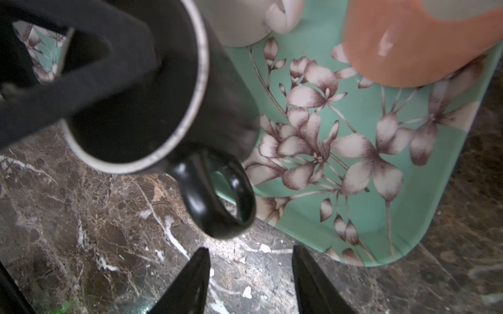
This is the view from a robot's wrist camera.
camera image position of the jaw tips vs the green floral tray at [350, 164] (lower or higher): Lower.
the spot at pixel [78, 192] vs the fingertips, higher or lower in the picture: Higher.
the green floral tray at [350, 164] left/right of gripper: Right.
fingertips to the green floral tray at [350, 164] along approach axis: 5.8 cm.
